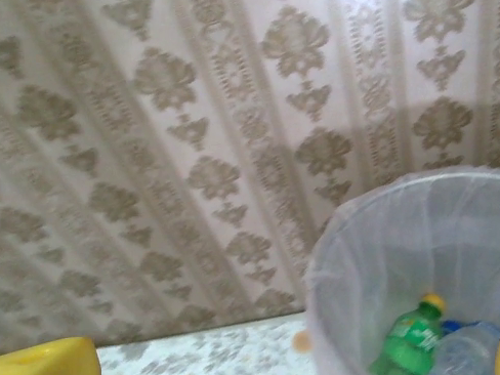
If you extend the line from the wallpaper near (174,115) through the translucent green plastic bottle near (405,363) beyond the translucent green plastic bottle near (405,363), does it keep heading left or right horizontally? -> Right.
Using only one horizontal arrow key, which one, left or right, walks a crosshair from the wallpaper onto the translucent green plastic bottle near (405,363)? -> Right.
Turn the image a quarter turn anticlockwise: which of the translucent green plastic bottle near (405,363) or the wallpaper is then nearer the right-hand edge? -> The translucent green plastic bottle.
